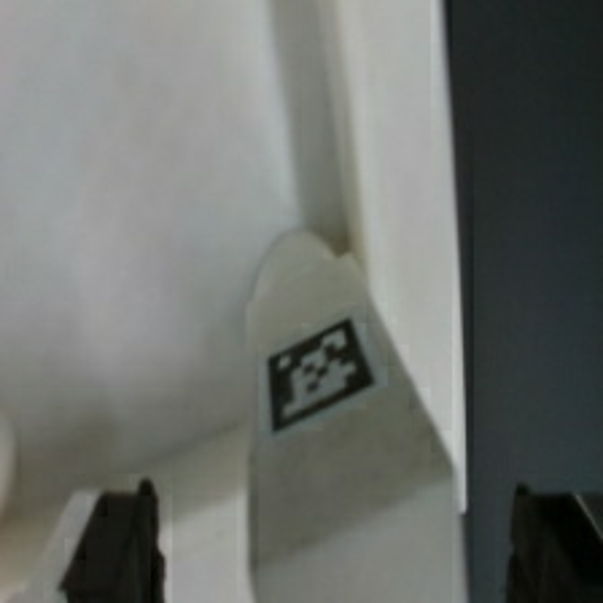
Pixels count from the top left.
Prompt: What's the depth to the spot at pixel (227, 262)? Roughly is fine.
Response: about 139 millimeters

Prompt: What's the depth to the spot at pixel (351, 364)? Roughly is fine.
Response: about 87 millimeters

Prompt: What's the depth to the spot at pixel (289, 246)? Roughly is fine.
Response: about 138 millimeters

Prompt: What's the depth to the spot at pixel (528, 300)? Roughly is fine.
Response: about 165 millimeters

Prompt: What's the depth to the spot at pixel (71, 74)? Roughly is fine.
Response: about 124 millimeters

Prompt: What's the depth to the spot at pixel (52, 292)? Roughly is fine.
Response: about 133 millimeters

